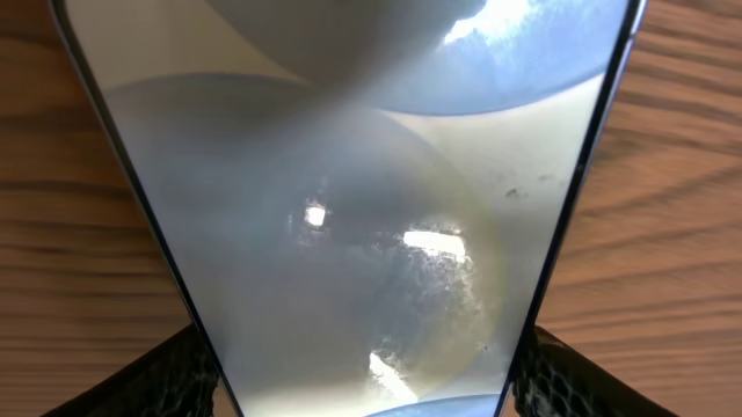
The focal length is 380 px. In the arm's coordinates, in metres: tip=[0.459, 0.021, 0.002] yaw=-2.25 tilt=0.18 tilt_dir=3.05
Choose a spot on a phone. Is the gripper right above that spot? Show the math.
Phone: pixel (354, 137)
Spot straight below the gripper: (368, 342)
Gap right in the picture ≈ -0.003 m
Gap up in the picture ≈ 0.057 m
Picture right, in the arm's axes = (cos(yaw), sin(yaw)) = (cos(-2.25), sin(-2.25)) = (-0.628, -0.778)
Picture up, in the arm's axes = (-sin(yaw), cos(yaw)) = (0.778, -0.628)
Move = gap right × picture right + gap up × picture up = -0.003 × (-0.628, -0.778) + 0.057 × (0.778, -0.628) = (0.046, -0.033) m
New position = tip + move = (0.459, 0.021) + (0.046, -0.033) = (0.505, -0.012) m
Distance to move = √(0.046² + (-0.033)²) = 0.057 m
Lined up (within 0.02 m)? 0.057 ≥ 0.02, so no
